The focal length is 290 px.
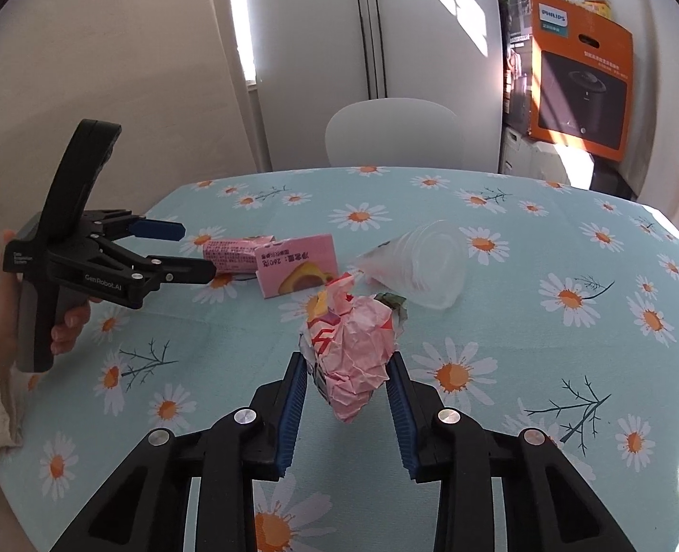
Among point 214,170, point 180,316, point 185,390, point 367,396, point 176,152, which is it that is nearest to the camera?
point 367,396

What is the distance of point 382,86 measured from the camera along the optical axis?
0.935 meters

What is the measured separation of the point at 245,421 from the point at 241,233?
0.896 ft

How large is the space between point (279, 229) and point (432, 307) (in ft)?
0.616

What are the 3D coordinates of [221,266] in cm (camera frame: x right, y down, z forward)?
(-10.3, -0.9, 24.3)

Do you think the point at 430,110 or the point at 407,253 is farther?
the point at 430,110

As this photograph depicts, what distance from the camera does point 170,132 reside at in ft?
1.565

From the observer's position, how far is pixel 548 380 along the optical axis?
140mm

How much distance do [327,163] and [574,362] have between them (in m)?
1.199

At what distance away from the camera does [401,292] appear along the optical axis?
0.636 feet

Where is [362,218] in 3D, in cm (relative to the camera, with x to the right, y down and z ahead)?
(2.4, -6.2, 31.1)

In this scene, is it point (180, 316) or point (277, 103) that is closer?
point (180, 316)

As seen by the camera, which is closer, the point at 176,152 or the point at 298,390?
the point at 298,390

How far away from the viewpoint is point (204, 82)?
0.540m

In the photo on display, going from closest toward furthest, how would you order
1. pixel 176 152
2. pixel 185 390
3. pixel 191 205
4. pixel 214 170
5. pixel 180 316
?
pixel 185 390
pixel 180 316
pixel 191 205
pixel 176 152
pixel 214 170

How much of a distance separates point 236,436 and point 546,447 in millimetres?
86

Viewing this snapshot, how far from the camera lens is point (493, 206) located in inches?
12.23

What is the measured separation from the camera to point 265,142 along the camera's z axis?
3.854 feet

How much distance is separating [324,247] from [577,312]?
210mm

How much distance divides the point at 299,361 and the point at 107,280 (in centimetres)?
12.7

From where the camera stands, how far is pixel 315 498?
112mm

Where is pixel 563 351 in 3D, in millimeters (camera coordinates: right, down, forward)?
(152, 50, 152)

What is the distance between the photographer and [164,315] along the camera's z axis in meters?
0.226
